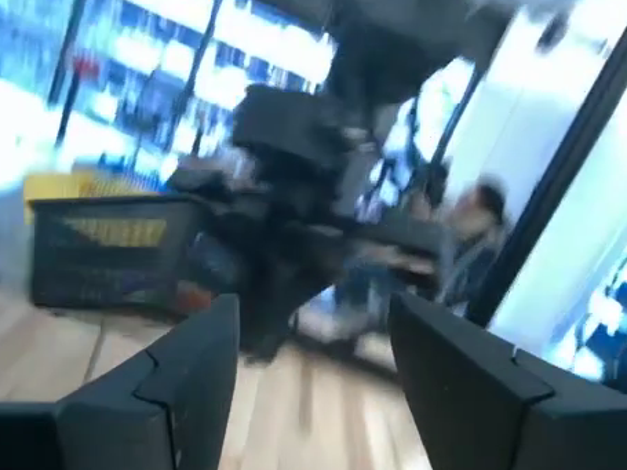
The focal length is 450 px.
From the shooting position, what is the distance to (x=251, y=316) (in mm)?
248

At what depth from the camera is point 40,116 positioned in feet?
12.41

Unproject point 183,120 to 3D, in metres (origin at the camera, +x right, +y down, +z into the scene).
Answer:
(-1.192, -1.049, 4.012)

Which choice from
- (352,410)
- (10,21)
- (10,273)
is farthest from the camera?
(10,21)

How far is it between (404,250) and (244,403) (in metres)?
0.45

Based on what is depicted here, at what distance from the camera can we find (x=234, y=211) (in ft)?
0.85

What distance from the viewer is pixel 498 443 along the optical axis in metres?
0.07

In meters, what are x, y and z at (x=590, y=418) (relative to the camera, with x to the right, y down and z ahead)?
(0.030, 0.020, 0.051)

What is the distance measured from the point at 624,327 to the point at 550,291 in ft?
1.95

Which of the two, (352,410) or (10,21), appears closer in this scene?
(352,410)

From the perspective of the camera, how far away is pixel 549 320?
404.0cm

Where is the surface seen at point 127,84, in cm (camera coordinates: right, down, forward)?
(-167.1, -134.8, 387.2)

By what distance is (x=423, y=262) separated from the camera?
23.7 centimetres

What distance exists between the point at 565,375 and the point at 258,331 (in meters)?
0.20

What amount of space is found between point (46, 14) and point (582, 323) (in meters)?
5.28

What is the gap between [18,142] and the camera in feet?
12.43

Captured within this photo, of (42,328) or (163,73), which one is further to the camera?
(163,73)

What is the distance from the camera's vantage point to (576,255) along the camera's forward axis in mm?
3927

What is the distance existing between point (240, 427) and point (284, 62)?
3.92m

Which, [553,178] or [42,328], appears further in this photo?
[553,178]

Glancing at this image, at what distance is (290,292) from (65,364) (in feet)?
1.35

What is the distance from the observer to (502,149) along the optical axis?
4088mm

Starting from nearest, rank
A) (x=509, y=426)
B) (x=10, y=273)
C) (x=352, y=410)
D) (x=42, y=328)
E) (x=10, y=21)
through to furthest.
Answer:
(x=509, y=426) → (x=10, y=273) → (x=42, y=328) → (x=352, y=410) → (x=10, y=21)
